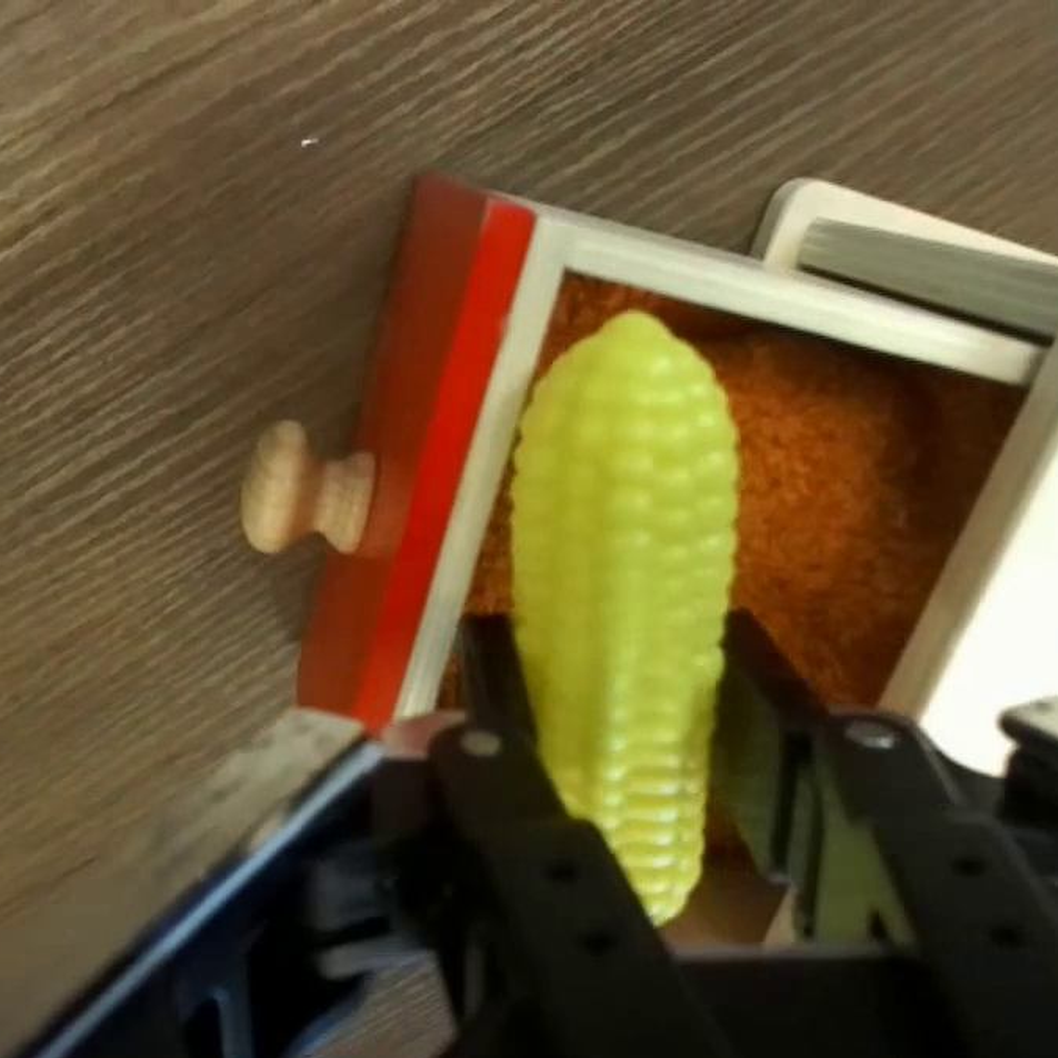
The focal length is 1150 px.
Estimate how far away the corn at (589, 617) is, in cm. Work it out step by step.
Physical size ≈ 2.8 cm
Opposite edges: (514, 617), (724, 617)
Size in the image = 724 - 514 = 210 px
Depth = focal length × physical size / size in the image = 1150 × 2.8 / 210 = 15.3 cm
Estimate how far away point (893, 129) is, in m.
0.238
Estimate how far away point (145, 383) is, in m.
0.236
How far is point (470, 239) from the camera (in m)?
0.155
